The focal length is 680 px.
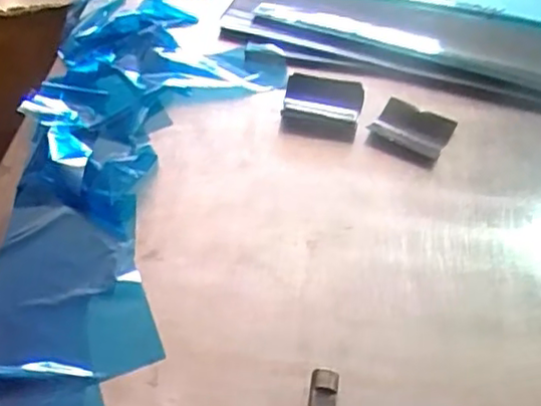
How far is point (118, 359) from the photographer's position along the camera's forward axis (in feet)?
1.420

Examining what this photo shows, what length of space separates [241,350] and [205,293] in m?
0.056

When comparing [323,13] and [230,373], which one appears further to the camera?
[323,13]

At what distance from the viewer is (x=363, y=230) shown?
49.7 cm

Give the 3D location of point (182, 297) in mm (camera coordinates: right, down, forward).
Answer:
(-61, 66, 471)

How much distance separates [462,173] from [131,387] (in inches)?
11.32

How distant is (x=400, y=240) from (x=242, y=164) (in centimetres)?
14.3

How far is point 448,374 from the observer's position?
16.31 inches

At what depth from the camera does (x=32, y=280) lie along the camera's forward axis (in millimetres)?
491

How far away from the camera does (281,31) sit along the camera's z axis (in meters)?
0.653

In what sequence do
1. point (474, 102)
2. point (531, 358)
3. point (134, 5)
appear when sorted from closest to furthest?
point (531, 358), point (474, 102), point (134, 5)

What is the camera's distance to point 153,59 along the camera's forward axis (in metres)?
0.644

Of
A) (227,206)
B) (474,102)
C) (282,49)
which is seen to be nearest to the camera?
(227,206)

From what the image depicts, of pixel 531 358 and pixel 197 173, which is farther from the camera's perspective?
pixel 197 173

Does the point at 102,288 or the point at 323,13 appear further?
the point at 323,13

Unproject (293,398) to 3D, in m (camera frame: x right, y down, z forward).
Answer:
(0.014, 0.118, 0.413)

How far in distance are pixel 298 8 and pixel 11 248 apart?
0.351m

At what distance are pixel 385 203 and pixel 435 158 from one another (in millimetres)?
64

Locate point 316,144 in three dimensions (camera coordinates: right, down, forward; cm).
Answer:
(3.8, -4.8, 56.0)

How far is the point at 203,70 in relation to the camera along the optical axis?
2.053 ft

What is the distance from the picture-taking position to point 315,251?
1.585ft

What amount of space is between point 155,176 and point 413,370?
0.252m

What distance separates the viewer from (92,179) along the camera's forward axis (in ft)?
1.750
